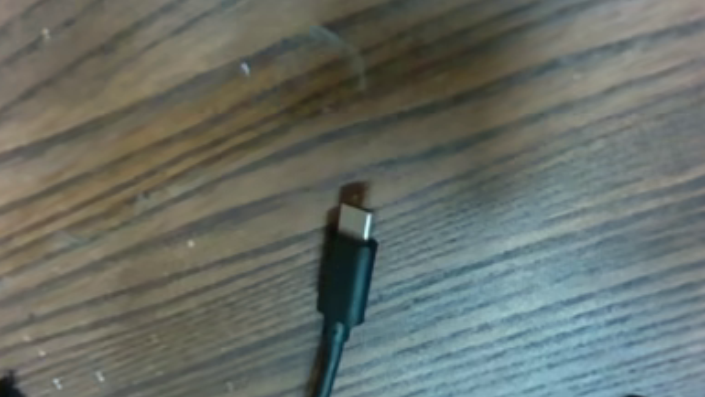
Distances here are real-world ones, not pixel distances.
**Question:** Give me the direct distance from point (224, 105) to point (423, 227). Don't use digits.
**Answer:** Two inches

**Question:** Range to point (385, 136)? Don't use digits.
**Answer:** Five inches

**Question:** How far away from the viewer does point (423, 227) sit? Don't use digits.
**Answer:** Five inches

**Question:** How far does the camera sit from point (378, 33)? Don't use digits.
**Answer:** Five inches

